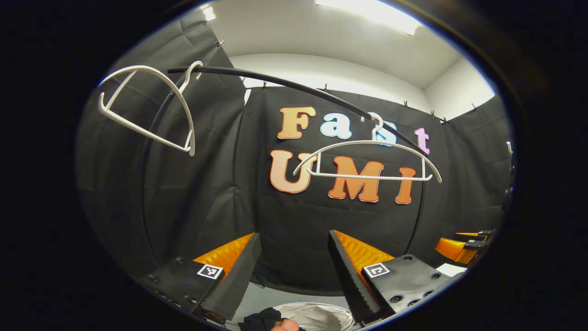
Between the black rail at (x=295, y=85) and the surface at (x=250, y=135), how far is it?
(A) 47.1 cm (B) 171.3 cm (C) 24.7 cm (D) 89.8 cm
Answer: D
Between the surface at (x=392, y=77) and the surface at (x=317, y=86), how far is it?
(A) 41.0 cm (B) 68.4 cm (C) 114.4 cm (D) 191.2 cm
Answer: C
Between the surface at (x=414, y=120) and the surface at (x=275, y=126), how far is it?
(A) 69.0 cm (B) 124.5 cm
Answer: B
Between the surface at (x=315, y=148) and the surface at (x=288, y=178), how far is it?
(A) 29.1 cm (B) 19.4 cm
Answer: A
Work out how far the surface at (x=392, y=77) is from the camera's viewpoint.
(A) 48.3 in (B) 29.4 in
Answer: A
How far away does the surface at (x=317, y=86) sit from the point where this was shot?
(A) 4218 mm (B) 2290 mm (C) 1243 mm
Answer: C
